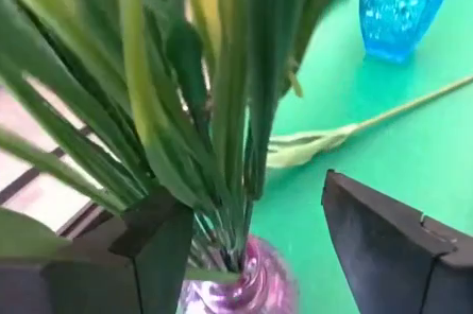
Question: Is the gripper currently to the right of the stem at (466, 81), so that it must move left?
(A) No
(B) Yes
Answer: (A) No

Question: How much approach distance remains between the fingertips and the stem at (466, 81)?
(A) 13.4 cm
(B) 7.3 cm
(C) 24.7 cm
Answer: (C) 24.7 cm

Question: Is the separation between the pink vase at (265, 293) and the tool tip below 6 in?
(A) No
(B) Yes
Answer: (B) Yes

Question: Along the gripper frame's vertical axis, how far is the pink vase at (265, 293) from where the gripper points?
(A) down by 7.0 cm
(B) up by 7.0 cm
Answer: (A) down by 7.0 cm

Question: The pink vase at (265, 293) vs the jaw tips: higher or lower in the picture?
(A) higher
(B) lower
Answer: (B) lower

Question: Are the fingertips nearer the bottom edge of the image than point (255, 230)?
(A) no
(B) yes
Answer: (A) no

